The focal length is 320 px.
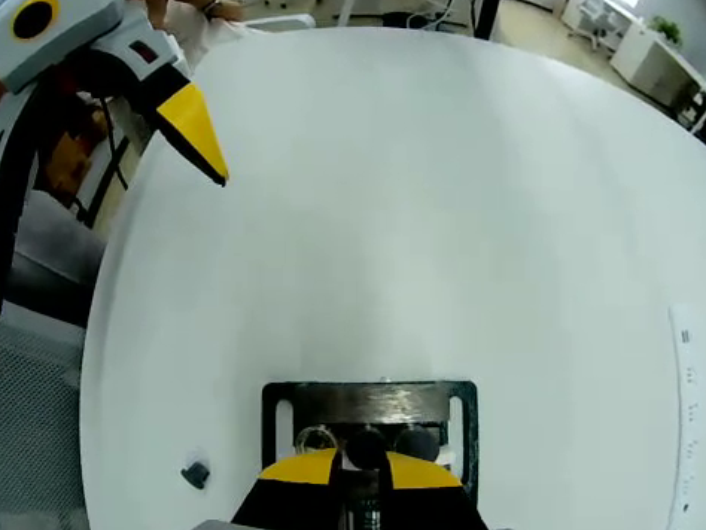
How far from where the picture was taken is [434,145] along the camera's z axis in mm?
277

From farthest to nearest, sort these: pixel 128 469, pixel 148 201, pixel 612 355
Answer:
pixel 148 201
pixel 612 355
pixel 128 469

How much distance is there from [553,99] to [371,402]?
449mm

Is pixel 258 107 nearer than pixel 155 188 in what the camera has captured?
No

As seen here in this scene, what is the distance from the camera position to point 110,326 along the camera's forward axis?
0.21 m

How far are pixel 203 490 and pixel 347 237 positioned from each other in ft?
0.70

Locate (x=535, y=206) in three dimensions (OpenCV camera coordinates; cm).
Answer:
(16.3, -5.7, 24.9)

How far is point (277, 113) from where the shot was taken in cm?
30.1

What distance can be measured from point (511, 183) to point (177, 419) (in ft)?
1.10

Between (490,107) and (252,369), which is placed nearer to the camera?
(252,369)

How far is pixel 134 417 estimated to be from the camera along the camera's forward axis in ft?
0.58

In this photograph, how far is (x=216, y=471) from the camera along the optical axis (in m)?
0.16

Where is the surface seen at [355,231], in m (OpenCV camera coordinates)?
(0.002, -0.025, 0.236)

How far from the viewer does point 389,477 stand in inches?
3.20

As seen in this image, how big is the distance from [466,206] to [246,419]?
231 mm

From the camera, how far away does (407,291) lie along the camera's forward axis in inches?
8.49

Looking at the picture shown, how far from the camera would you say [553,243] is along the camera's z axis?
23.3 centimetres

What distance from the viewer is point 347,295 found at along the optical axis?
215mm

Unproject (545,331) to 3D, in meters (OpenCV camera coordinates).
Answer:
(0.144, 0.046, 0.201)

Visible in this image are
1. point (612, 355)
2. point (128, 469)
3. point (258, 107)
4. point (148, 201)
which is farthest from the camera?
point (258, 107)

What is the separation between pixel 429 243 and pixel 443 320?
6.0 cm

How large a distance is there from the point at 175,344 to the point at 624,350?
14.47 inches

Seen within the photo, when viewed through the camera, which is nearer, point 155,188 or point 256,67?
point 155,188
